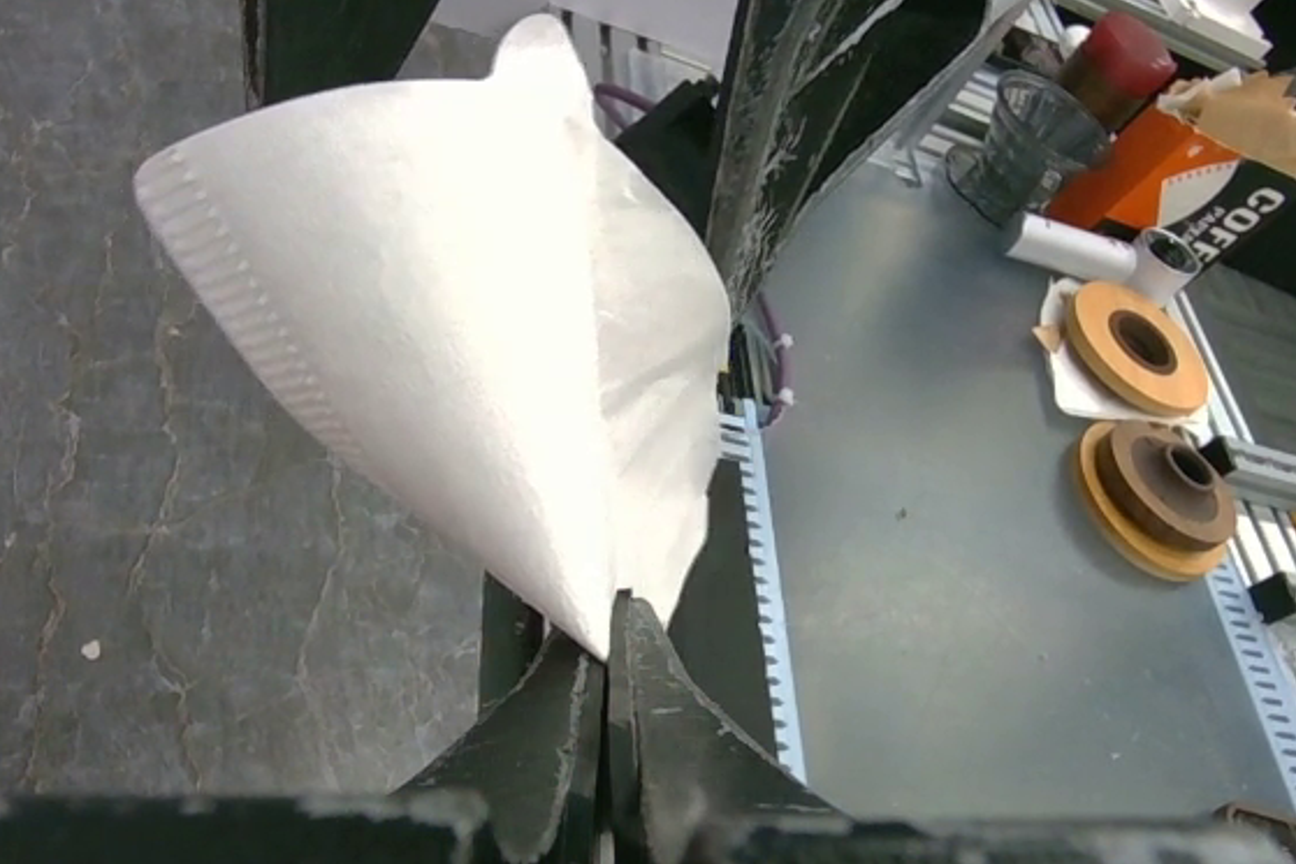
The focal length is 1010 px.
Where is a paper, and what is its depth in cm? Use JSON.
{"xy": [443, 267], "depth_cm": 11.8}
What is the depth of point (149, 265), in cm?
47.3
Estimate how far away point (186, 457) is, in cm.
42.8
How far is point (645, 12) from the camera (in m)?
0.725
